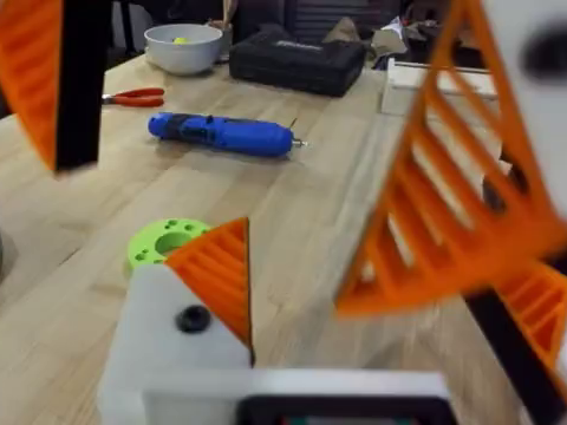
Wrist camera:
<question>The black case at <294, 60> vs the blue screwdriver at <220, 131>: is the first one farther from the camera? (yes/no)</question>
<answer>Yes.</answer>
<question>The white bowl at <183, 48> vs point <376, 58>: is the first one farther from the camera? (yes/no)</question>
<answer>No.</answer>
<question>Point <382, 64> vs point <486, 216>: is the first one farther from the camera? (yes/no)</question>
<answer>Yes.</answer>
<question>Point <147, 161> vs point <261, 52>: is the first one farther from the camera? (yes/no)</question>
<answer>No.</answer>
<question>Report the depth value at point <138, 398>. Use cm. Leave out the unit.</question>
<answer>10</answer>
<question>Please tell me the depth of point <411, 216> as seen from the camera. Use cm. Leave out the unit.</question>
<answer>12</answer>
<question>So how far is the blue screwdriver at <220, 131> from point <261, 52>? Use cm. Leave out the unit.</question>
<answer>29</answer>
